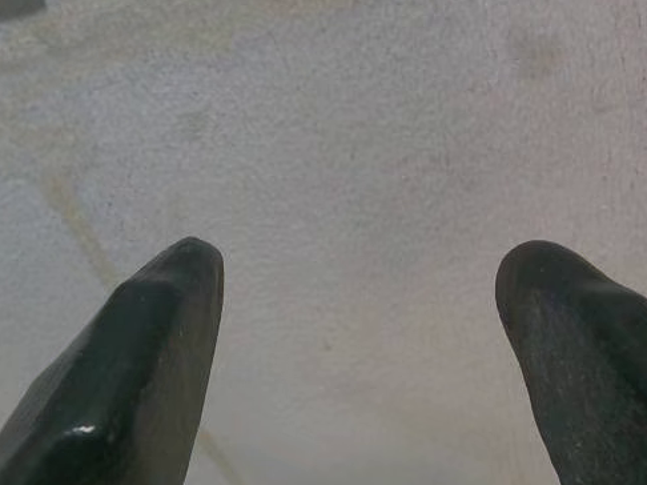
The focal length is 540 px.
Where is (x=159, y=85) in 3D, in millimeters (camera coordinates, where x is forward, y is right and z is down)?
(183, -57, -54)

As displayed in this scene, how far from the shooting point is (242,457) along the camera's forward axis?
287 mm

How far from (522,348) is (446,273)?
0.127 metres

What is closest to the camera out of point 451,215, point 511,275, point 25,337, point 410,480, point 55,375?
point 55,375

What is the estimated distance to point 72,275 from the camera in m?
0.227

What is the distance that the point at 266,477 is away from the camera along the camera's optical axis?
0.295 meters

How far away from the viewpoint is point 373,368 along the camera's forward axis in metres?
0.249

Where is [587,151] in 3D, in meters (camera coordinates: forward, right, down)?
(0.190, 0.094, -0.032)

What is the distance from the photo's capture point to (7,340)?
0.811ft

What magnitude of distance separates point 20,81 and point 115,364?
162 millimetres

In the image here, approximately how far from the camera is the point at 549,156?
0.191 metres

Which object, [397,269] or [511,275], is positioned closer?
[511,275]

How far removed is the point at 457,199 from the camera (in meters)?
0.202

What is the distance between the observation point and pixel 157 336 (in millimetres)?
66

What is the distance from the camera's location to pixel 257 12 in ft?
0.557

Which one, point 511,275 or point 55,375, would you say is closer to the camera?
point 55,375

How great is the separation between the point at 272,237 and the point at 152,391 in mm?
152

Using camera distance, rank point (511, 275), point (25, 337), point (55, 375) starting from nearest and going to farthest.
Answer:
1. point (55, 375)
2. point (511, 275)
3. point (25, 337)

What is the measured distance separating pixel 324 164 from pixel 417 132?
0.035 meters

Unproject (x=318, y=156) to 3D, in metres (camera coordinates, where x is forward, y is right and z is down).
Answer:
(0.195, -0.002, -0.031)

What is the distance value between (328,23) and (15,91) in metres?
0.112

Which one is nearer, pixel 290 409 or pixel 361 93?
pixel 361 93

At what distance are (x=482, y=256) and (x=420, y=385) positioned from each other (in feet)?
0.249
